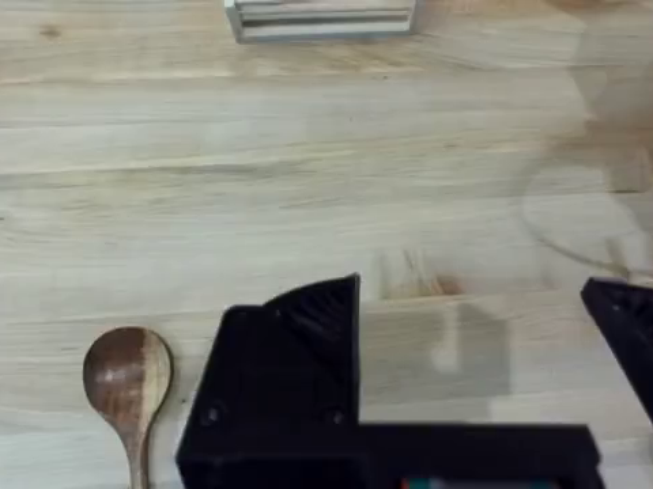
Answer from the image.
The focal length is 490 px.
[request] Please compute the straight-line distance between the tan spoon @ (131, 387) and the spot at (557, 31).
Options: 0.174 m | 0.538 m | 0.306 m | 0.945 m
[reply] 0.538 m
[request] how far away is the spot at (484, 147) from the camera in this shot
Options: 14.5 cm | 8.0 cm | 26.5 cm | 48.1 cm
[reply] 48.1 cm
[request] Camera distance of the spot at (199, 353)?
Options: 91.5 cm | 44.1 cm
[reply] 44.1 cm
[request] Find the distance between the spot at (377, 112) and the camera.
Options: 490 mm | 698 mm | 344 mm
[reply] 490 mm
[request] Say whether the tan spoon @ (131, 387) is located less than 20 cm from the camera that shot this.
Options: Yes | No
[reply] No
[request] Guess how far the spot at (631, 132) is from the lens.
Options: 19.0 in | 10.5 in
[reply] 19.0 in
